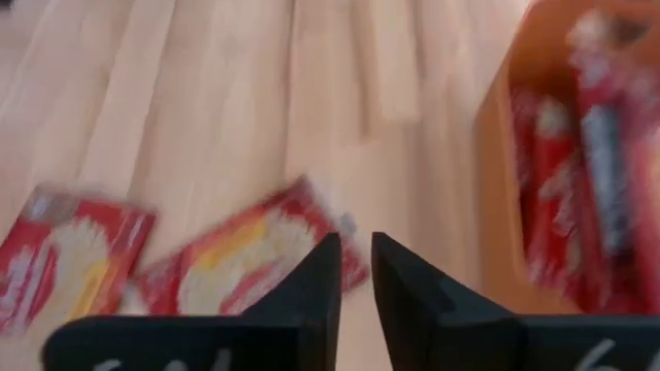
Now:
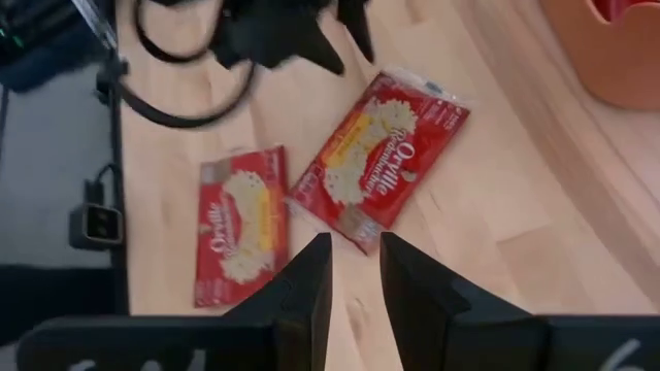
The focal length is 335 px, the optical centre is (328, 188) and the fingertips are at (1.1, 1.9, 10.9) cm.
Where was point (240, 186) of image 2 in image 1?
[76, 241]
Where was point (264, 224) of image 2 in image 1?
[81, 306]
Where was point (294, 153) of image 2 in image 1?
[166, 225]
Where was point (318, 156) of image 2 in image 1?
[189, 246]
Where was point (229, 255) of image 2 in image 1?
[11, 327]
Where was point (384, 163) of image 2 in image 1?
[259, 289]
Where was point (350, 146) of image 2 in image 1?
[230, 252]
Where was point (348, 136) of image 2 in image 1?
[233, 239]
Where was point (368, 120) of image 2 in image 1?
[264, 231]
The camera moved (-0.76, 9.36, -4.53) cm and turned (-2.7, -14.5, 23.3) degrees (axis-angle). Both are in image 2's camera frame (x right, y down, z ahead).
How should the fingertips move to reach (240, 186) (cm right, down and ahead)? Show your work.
Same point in image 1: (76, 241)
Lens distortion: small
With the camera's turn undone = (76, 241) rotated by (2.7, 14.5, -23.3) degrees = (221, 286)
Shift in y = 286 − 186 = 100 px
Pixels from centre = 286 − 188 = 98 px
Depth = (focal length × move down − pixels from centre × move ahead) ÷ shift = (335 × 9.36 − 98 × (-4.53)) ÷ 100 = (3135.6 − (-443.94)) ÷ 100 = 3579.54 ÷ 100 = 35.8 cm
Right of the camera = (x − centre x) × depth ÷ focal length = (240 − 328) × 35.8 ÷ 335 = -9.4 cm
Down from the camera = (y − centre y) × depth ÷ focal length = (186 − 188) × 35.8 ÷ 335 = -0.2 cm
Offset = (right, down, depth) − fingertips = (-9.4, -0.2, 35.8) − (1.1, 1.9, 10.9) = (-10.5, -2.1, 24.9) cm
Between the fingers? no
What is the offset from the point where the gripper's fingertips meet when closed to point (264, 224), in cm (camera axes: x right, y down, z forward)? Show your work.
Same point in image 1: (81, 306)
Lens distortion: small
With the camera's turn undone = (81, 306) rotated by (2.7, 14.5, -23.3) degrees = (246, 337)
Shift in y = 337 − 224 = 113 px
Pixels from centre = 337 − 188 = 149 px
Depth = (focal length × move down − pixels from centre × move ahead) ÷ shift = (335 × 9.36 − 149 × (-4.53)) ÷ 113 = (3135.6 − (-674.97)) ÷ 113 = 3810.57 ÷ 113 = 33.7 cm
Right of the camera = (x − centre x) × depth ÷ focal length = (264 − 328) × 33.7 ÷ 335 = -6.4 cm
Down from the camera = (y − centre y) × depth ÷ focal length = (224 − 188) × 33.7 ÷ 335 = 3.6 cm
Offset = (right, down, depth) − fingertips = (-6.4, 3.6, 33.7) − (1.1, 1.9, 10.9) = (-7.5, 1.7, 22.8) cm
Between the fingers? no
